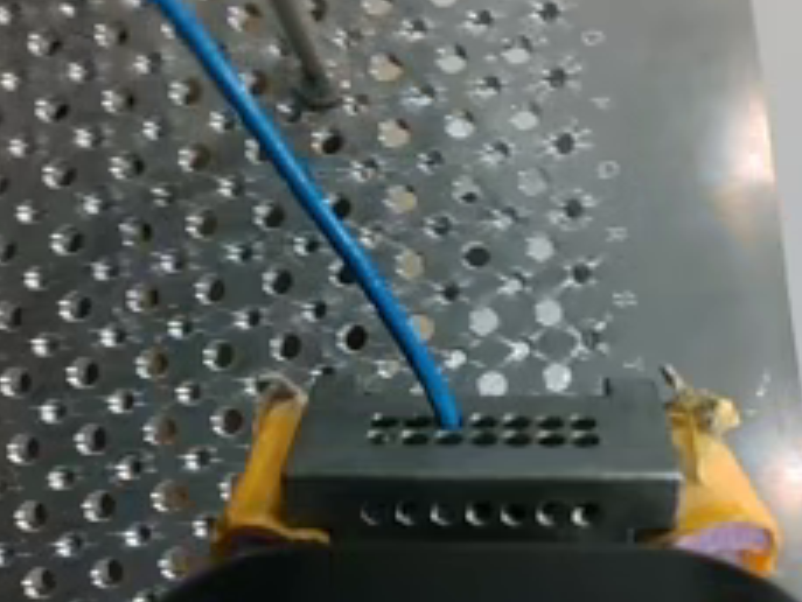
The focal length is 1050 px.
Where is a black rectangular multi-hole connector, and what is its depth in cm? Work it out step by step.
Pixel: (551, 470)
Edges: (288, 460), (674, 460)
Apparent size = 674 − 288 = 386 px
True size ≈ 4.1 cm
Depth = focal length × true size / apparent size = 1050 × 4.1 / 386 = 11.2 cm
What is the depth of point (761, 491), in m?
0.330
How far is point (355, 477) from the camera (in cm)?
11.0
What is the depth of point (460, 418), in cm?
11.9
